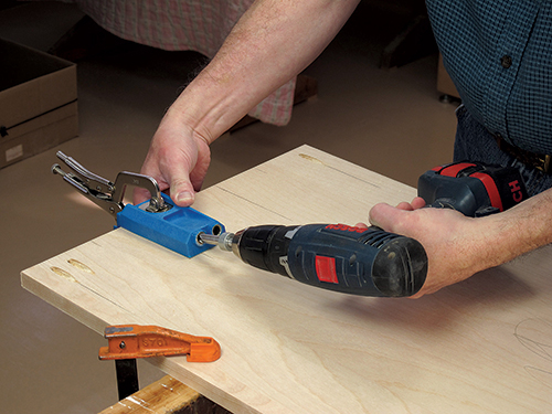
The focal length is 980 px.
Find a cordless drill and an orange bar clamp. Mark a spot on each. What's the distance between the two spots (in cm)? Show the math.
Cordless drill: pixel (372, 244), depth ≈ 100.1 cm
Orange bar clamp: pixel (157, 343), depth ≈ 101.3 cm
Gap in the image plane ≈ 24.3 cm
Depth gap = 101.3 − 100.1 = 1.2 cm
Distance = √(gap in the image plane² + depth gap²) = √(24.3² + 1.2²) = 24.3 cm
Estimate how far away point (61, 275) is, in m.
1.127
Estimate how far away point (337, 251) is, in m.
1.022
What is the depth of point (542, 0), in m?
1.083
